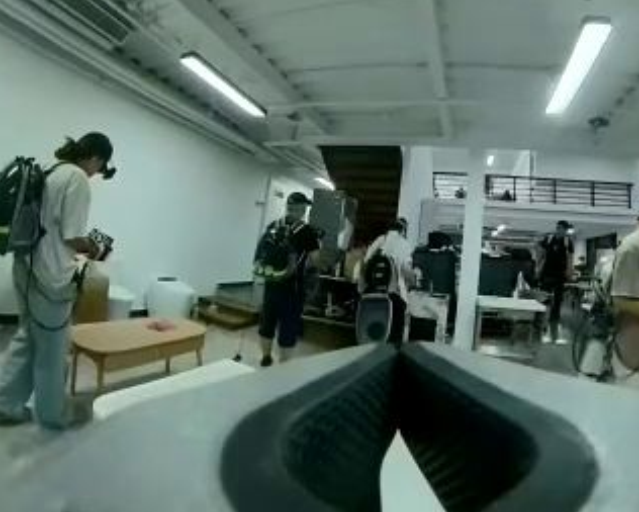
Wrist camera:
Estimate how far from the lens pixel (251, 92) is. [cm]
324.6 cm.
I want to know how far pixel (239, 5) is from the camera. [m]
1.907 m.
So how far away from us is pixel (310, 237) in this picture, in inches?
114.1 in.
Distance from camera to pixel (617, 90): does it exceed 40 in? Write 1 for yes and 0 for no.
1
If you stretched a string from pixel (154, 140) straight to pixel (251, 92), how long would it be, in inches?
51.6 in.
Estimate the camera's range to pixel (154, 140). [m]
3.447 m.
